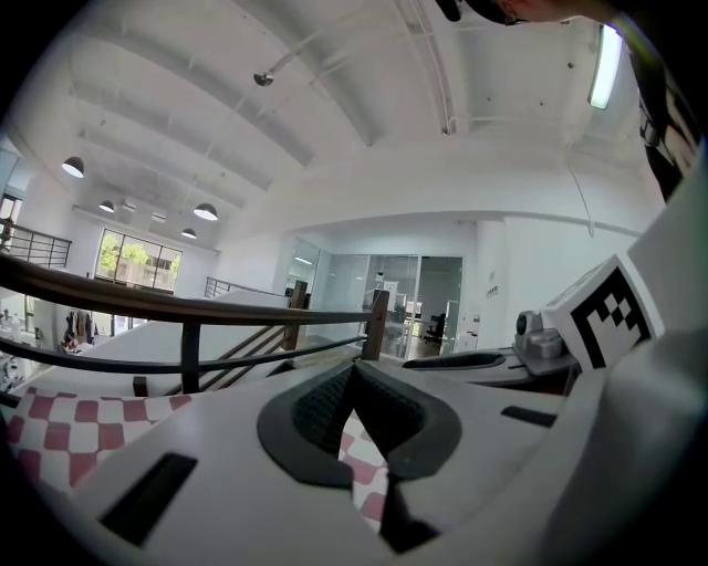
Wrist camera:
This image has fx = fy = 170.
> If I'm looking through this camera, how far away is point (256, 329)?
approx. 6.6 feet
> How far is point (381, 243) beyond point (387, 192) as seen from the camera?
approx. 6.5 feet
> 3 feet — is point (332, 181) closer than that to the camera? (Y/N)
N
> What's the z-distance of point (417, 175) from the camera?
approx. 5.8 feet
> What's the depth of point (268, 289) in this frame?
approx. 10.3 feet
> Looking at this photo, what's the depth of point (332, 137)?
approx. 7.8 feet
